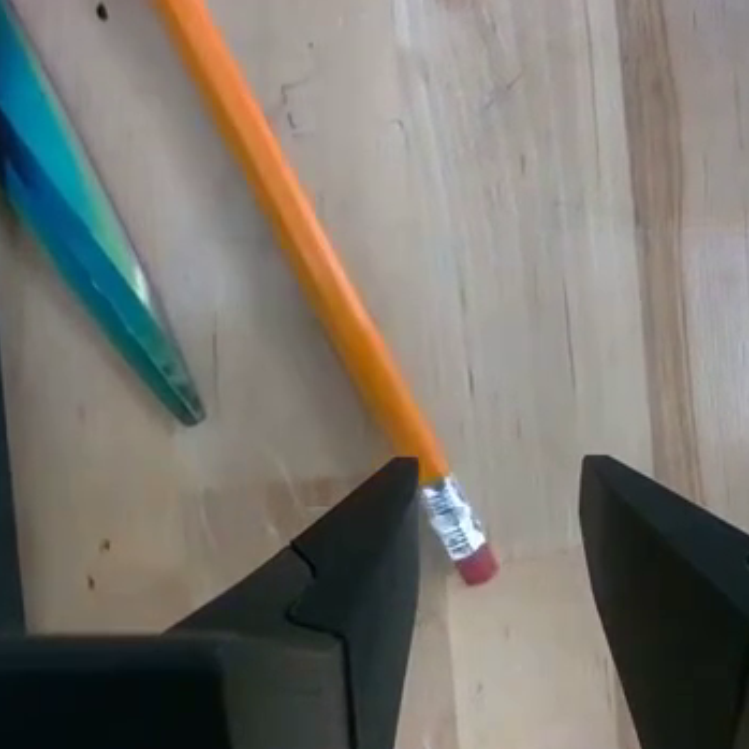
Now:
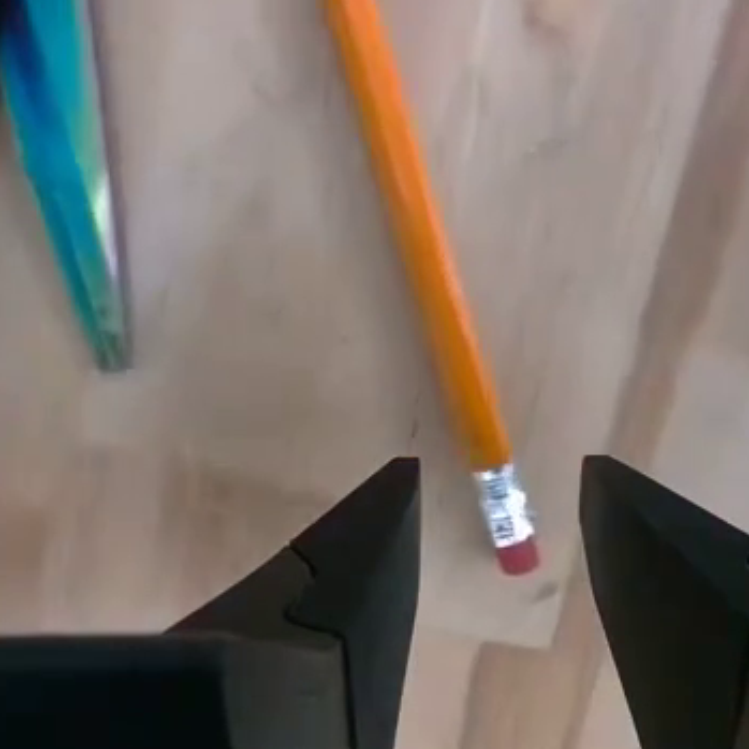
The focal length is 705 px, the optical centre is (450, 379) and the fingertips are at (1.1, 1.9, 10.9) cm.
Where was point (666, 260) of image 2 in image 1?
[635, 156]
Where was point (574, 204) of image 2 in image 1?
[538, 135]
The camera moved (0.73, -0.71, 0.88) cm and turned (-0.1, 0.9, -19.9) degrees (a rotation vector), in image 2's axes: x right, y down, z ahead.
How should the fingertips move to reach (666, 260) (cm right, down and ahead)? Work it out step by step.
Match in image 1: (635, 156)
Lens distortion: small
With the camera's turn undone = (635, 156) rotated by (0.1, -0.9, 19.9) degrees = (688, 230)
Disparity in y = 230 - 260 = -30 px
Pixels from centre = 230 - 379 = -149 px
Depth = (focal length * move down - pixels from centre * move ahead) / disparity = (705 * (-0.71) - (-149) * 0.88) / (-30) = (-500.55 - (-131.12)) / (-30) = -369.43 / (-30) = 12.3 cm
Right of the camera = (x - centre x) * depth / focal length = (666 - 450) * 12.3 / 705 = 3.8 cm
Down from the camera = (y - centre y) * depth / focal length = (260 - 379) * 12.3 / 705 = -2.1 cm
Offset = (right, down, depth) - fingertips = (3.8, -2.1, 12.3) - (1.1, 1.9, 10.9) = (2.7, -4.0, 1.4) cm
Is that point where the fingertips would close? no
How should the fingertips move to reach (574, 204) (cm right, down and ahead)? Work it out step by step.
Match in image 1: (538, 135)
Lens distortion: small
With the camera's turn undone = (538, 135) rotated by (0.1, -0.9, 19.9) degrees = (605, 177)
Disparity in x = 605 - 574 = 31 px
Pixels from centre = 605 - 450 = 155 px
Depth = (focal length * move right - pixels from centre * move ahead) / disparity = (705 * 0.73 - 155 * 0.88) / 31 = (514.65 - 136.4) / 31 = 378.25 / 31 = 12.2 cm
Right of the camera = (x - centre x) * depth / focal length = (574 - 450) * 12.2 / 705 = 2.1 cm
Down from the camera = (y - centre y) * depth / focal length = (204 - 379) * 12.2 / 705 = -3.0 cm
Offset = (right, down, depth) - fingertips = (2.1, -3.0, 12.2) - (1.1, 1.9, 10.9) = (1.0, -4.9, 1.3) cm
Is that point where the fingertips would close? no
